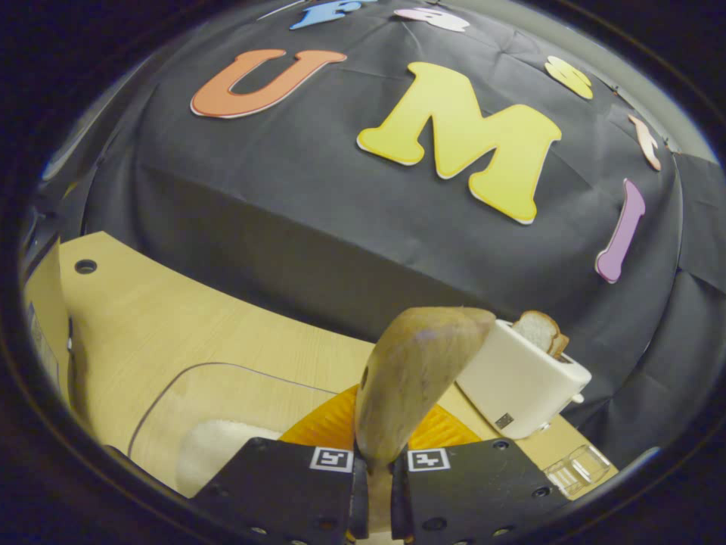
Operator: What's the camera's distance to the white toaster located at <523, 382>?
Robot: 278 millimetres
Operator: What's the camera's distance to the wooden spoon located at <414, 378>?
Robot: 69 millimetres
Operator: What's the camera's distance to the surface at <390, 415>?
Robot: 69 millimetres
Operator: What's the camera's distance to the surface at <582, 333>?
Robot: 451 millimetres
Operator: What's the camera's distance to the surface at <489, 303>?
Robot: 436 millimetres
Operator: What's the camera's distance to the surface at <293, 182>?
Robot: 398 millimetres
